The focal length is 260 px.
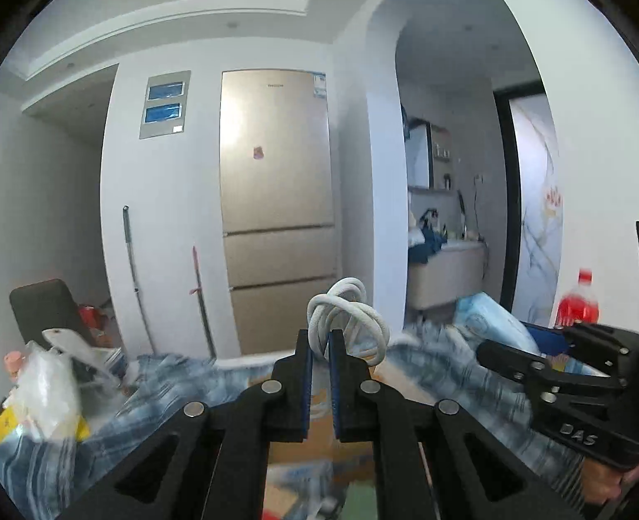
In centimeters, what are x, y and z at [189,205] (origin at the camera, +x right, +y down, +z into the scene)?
(-82.1, -34.8, 143.3)

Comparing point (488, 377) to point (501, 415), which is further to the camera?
point (488, 377)

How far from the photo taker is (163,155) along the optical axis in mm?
1317

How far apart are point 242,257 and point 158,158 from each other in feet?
3.198

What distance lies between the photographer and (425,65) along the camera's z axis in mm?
1507

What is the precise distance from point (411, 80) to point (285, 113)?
1503 mm

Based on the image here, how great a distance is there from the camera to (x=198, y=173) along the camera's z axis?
141.9 cm

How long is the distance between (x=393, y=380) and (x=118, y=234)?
1.758 metres

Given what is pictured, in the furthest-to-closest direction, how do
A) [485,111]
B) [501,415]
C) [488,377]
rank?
[485,111] > [488,377] > [501,415]

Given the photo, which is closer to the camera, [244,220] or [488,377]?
[488,377]

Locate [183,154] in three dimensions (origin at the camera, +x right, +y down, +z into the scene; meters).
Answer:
(-0.866, -0.686, 1.363)

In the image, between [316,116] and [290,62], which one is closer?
[316,116]

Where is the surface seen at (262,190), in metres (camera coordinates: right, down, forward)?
(-0.253, -0.310, 1.086)

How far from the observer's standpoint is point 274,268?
1156 millimetres

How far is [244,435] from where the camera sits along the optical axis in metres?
0.055

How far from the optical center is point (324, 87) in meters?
1.083

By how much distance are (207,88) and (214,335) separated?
1.710 m

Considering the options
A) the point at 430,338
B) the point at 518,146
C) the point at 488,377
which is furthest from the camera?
the point at 518,146

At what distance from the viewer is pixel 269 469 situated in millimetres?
192

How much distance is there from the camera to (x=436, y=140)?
188.7 centimetres

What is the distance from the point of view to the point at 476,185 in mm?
1850

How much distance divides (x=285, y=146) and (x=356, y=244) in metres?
0.768

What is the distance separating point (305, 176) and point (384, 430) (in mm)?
1166
